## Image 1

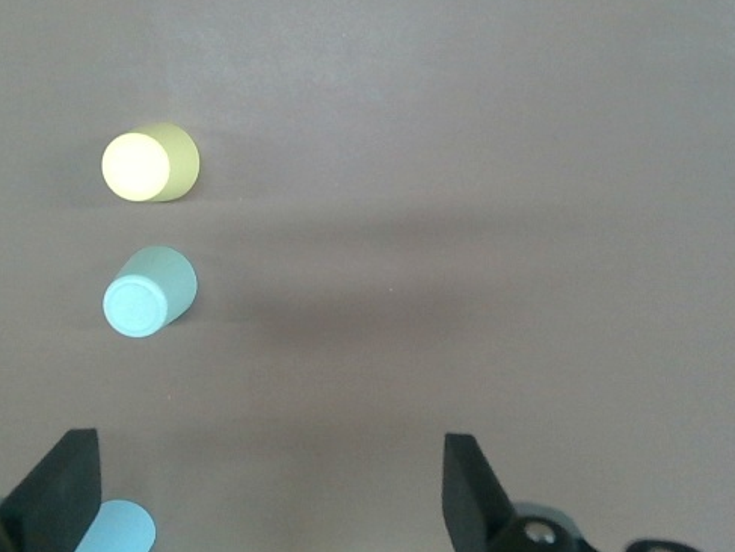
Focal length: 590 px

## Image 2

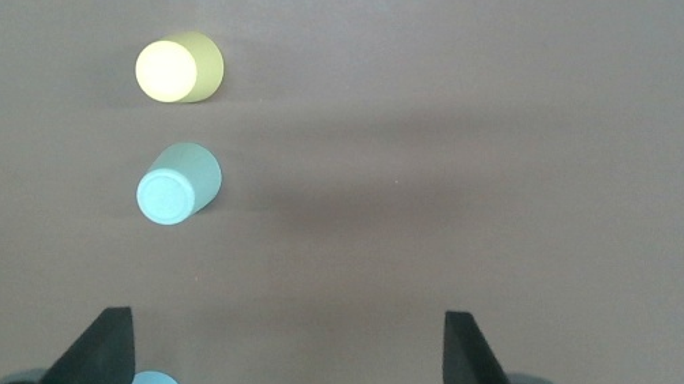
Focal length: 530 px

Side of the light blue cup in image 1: left.
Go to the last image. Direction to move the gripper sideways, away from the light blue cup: right.
